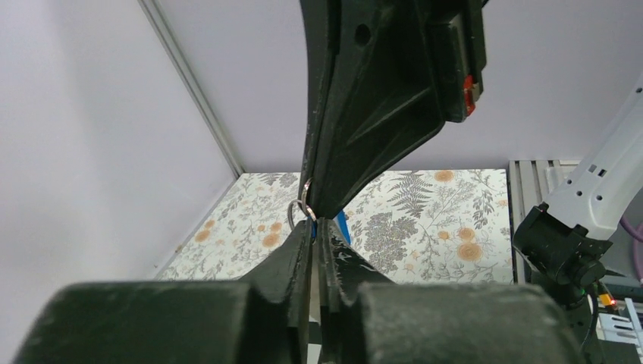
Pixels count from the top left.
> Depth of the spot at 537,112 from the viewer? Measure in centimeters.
About 61.8cm.
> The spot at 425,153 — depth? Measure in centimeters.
75.3cm, roughly.
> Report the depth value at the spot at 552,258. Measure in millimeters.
Its depth is about 371mm.
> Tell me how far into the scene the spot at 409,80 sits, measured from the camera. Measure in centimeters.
About 14.6cm from the camera.
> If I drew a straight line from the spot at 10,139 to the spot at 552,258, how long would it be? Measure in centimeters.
I get 80.4cm.
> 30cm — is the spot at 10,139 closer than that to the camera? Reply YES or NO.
NO
